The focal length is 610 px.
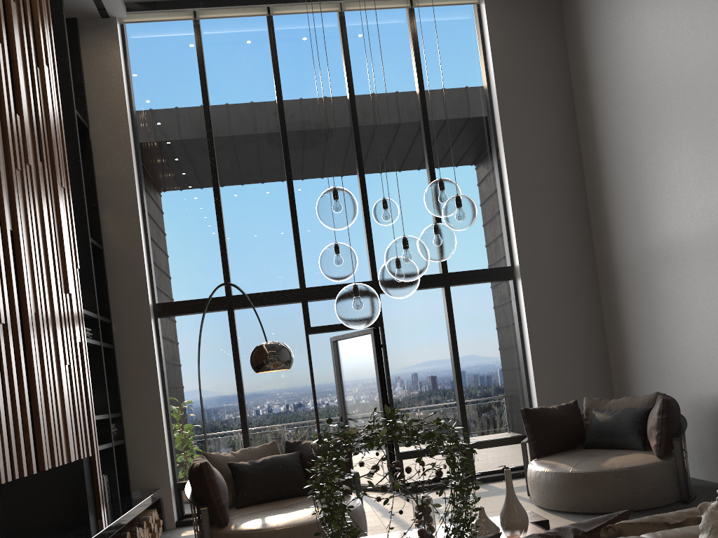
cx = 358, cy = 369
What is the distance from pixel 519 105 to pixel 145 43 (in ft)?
14.7

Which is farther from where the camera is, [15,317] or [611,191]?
[611,191]

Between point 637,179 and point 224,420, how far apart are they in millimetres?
5189

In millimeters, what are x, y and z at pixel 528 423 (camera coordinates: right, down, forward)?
(1657, 535, 6007)

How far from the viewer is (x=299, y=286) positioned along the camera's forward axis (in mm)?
7156

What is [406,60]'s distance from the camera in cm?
751

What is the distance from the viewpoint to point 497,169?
7498 millimetres

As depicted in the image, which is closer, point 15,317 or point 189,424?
point 15,317

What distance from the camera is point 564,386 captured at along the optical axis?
7286 mm

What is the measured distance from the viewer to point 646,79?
237 inches

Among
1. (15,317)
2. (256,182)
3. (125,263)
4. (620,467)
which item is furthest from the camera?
(256,182)

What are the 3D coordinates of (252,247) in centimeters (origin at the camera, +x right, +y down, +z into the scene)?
(-125, -143, 722)

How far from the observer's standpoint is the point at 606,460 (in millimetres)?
5258

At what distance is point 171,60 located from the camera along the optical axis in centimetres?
720

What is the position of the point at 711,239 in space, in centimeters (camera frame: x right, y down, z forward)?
(310, -114, 539)

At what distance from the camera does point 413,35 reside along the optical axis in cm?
742

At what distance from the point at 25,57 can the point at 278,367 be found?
3073 millimetres

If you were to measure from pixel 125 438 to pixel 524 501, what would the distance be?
4257 mm

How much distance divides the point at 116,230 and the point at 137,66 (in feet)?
6.65

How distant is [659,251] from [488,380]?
2.35m

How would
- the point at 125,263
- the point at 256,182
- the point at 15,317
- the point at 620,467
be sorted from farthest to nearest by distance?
the point at 256,182 → the point at 125,263 → the point at 620,467 → the point at 15,317

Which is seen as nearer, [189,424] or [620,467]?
[620,467]

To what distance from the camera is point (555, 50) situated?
7441 mm
